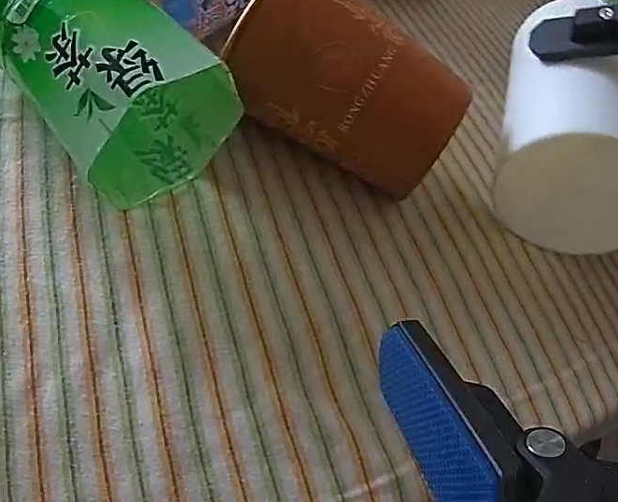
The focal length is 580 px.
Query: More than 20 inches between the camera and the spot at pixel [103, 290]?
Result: no
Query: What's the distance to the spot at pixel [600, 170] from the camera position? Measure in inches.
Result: 7.8 inches
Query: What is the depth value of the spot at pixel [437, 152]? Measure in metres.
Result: 0.205 metres
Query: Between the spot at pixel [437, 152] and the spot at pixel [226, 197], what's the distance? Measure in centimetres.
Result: 8.1 centimetres
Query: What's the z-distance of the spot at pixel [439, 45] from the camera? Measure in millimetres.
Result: 332 millimetres
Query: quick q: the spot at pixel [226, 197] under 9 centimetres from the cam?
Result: no
